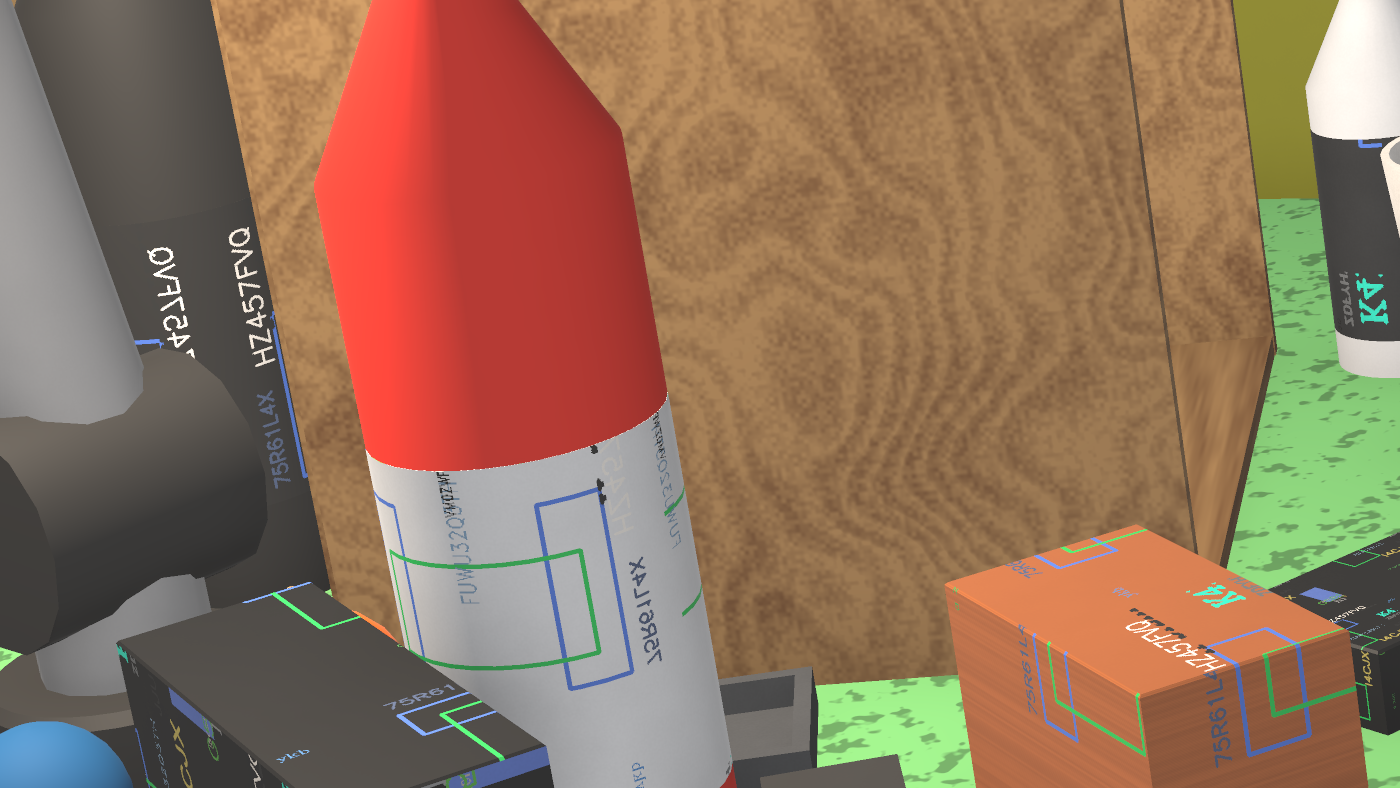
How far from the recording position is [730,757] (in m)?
1.17

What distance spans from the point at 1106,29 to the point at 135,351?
1.136 ft

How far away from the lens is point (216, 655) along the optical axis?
117.0cm

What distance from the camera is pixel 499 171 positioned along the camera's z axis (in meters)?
1.08

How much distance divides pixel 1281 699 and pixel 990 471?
209 millimetres

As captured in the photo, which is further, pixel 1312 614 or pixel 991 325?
pixel 991 325

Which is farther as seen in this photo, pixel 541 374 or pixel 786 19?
pixel 786 19

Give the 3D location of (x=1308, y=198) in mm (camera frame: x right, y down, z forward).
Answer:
(278, -89, 1825)

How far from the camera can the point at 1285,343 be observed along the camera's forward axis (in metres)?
1.61

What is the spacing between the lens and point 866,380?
1296 millimetres

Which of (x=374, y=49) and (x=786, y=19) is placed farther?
(x=786, y=19)

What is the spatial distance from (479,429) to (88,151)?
0.40 metres

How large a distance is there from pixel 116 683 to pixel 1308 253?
0.62 m

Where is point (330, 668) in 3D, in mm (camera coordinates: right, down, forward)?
(-106, 78, 1143)

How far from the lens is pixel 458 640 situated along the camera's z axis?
3.698ft

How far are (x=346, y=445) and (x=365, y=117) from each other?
0.864ft

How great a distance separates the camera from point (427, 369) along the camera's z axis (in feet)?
3.61

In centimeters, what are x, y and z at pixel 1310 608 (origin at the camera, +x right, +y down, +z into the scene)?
(19.1, 6.7, 125.1)

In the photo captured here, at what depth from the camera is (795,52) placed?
49.82 inches

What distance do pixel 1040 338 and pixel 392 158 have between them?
275 mm

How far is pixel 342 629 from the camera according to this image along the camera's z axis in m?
1.17
